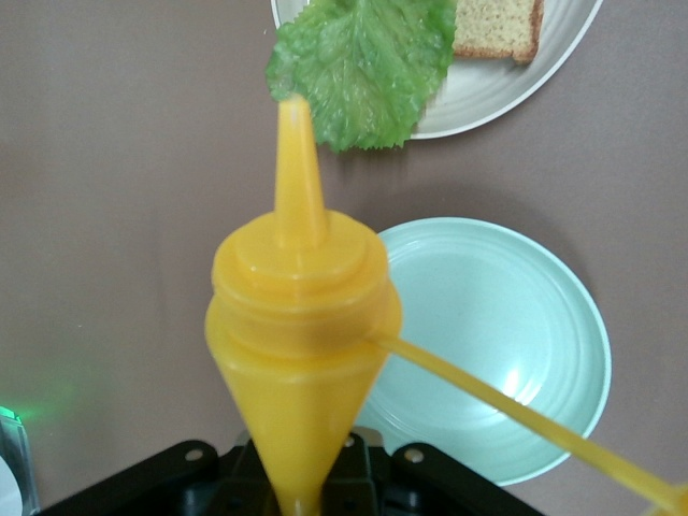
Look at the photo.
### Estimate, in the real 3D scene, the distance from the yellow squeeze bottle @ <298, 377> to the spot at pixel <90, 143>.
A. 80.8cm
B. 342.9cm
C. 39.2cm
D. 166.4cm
C

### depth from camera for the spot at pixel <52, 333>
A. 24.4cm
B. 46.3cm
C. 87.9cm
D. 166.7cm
B

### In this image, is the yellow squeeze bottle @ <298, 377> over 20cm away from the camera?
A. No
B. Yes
A

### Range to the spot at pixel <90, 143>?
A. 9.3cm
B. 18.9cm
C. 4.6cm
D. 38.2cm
D

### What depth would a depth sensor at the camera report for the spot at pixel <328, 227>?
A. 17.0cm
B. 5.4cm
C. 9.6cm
C

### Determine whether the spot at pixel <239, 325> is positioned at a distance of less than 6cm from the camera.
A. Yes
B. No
B

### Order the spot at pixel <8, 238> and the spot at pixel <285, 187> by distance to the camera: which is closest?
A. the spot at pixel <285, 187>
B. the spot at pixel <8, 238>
A

